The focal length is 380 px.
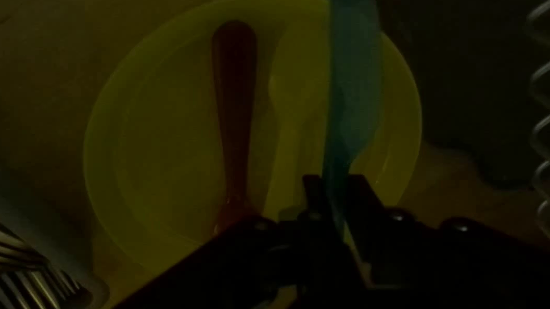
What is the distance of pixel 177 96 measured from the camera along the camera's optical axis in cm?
19.5

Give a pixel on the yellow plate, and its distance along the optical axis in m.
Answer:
[166, 127], 0.203 m

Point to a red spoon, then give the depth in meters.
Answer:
[234, 85], 0.195 meters

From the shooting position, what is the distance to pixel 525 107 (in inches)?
9.10

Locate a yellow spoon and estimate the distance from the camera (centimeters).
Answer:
(291, 122), 21.5 centimeters

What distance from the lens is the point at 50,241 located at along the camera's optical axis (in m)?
0.174

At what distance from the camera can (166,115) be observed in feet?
0.652

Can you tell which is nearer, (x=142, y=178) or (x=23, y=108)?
(x=23, y=108)

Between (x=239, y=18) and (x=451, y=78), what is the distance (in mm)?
119

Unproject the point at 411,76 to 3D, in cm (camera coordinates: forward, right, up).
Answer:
(20.4, 7.2, 4.1)

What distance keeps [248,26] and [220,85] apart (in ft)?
0.105

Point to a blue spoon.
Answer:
(356,76)

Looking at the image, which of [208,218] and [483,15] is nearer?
[483,15]

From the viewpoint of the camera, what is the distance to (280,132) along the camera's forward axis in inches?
8.55

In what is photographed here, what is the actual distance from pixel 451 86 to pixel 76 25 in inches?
7.58

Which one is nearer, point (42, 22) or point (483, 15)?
point (42, 22)

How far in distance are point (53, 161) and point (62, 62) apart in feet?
0.179

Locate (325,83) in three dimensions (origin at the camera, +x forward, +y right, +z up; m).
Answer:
(0.208, 0.027, 0.038)

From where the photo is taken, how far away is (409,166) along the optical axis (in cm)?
23.9

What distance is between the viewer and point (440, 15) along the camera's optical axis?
0.189 m

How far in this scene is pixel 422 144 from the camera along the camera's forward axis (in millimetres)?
255
